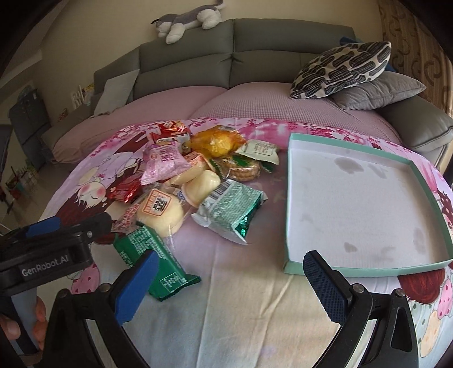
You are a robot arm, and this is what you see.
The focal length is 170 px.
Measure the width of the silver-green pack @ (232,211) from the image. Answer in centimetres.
About 5.5 centimetres.
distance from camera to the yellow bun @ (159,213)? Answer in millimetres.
It's roughly 175 millimetres from the lens.
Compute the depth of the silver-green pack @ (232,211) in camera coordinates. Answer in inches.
Its depth is about 7.1 inches.
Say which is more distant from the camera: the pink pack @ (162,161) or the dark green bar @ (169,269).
The pink pack is farther.
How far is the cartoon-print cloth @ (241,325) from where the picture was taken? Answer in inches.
Close to 4.8 inches.
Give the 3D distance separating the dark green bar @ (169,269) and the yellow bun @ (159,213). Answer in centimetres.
roughly 6.2 centimetres
